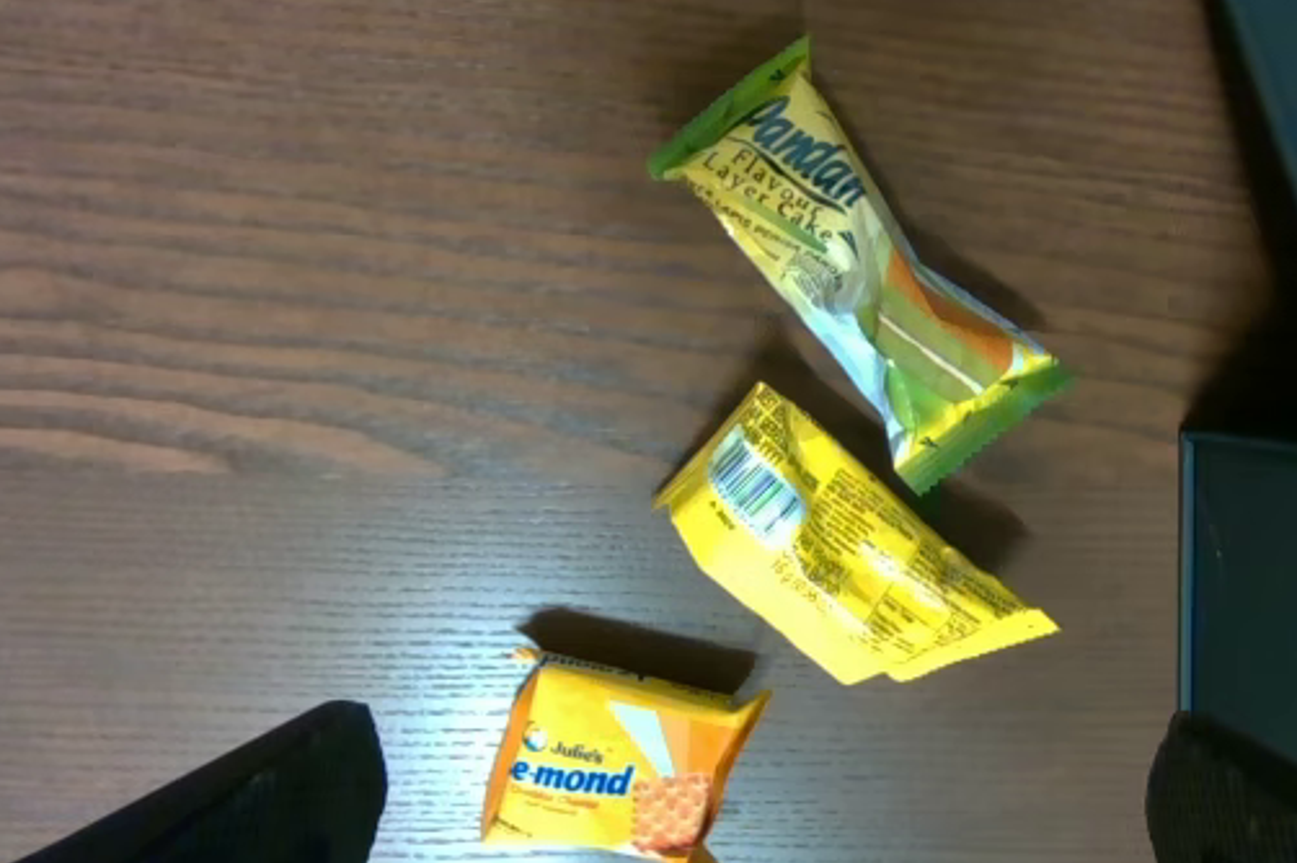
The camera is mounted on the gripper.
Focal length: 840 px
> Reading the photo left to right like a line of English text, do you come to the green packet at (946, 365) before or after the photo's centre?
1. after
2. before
1. after
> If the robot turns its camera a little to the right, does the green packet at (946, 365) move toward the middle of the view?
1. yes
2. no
1. yes
